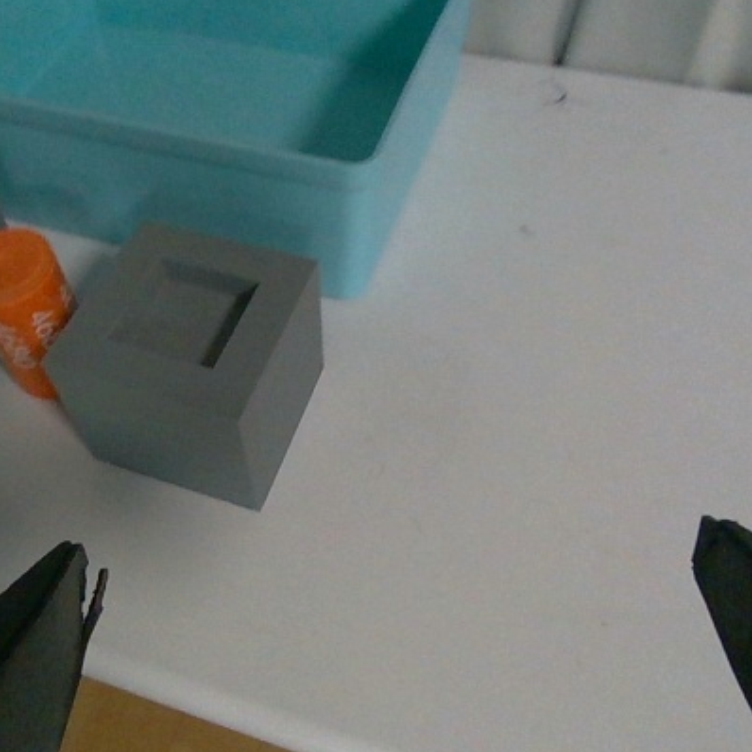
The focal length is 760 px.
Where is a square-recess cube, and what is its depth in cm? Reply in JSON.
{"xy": [189, 399], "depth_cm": 29.2}
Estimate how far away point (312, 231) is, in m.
0.380
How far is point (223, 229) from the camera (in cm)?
40.5
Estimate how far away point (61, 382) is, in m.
0.314
